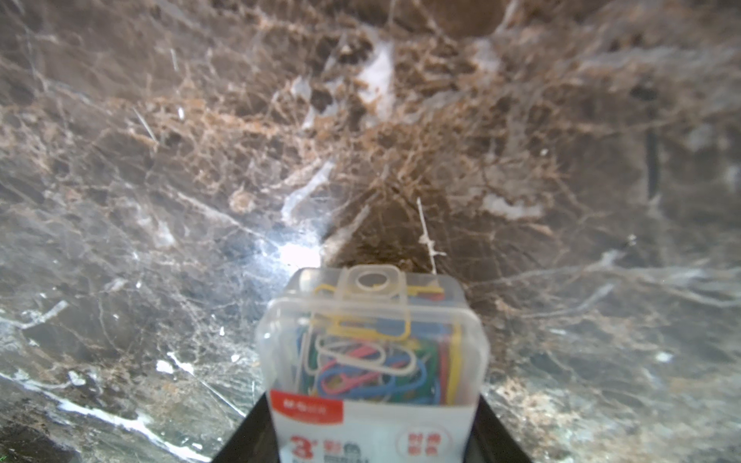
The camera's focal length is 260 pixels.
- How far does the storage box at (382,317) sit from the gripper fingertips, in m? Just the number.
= 0.053
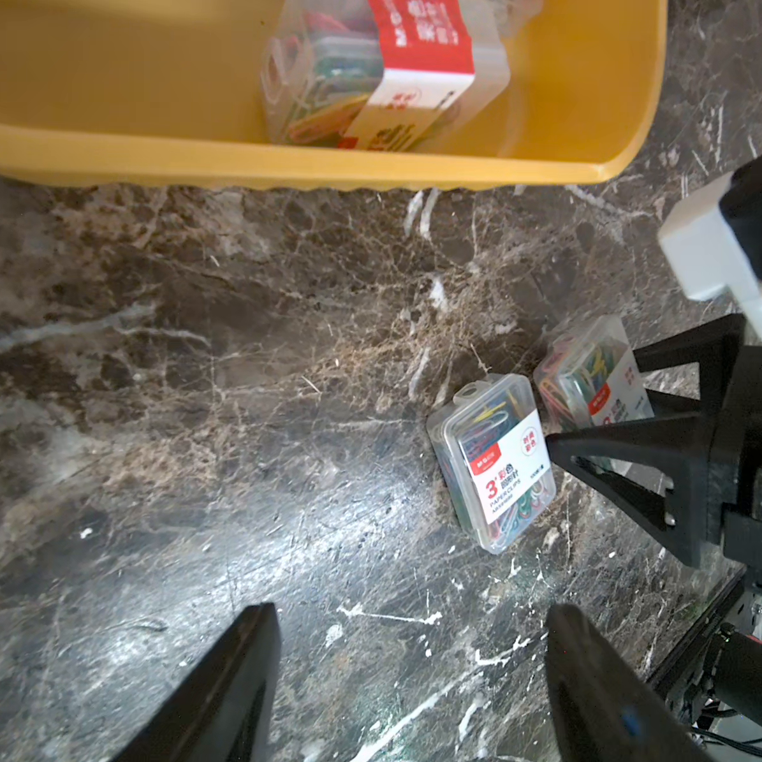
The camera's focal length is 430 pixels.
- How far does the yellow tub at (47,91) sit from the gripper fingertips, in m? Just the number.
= 0.157
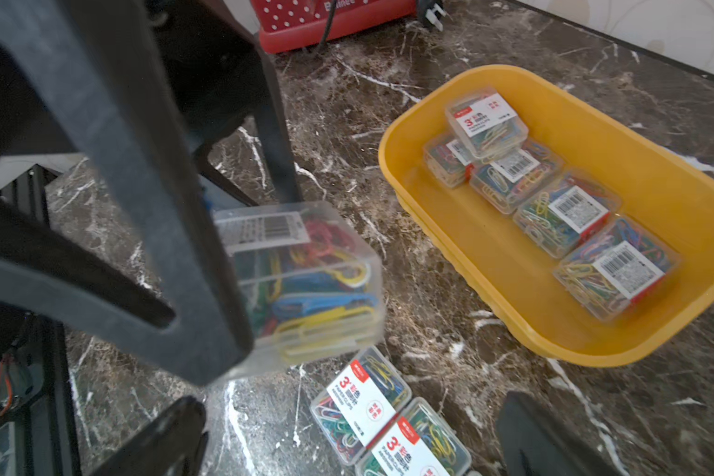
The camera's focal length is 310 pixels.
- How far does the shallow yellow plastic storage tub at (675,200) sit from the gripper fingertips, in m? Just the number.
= 0.281
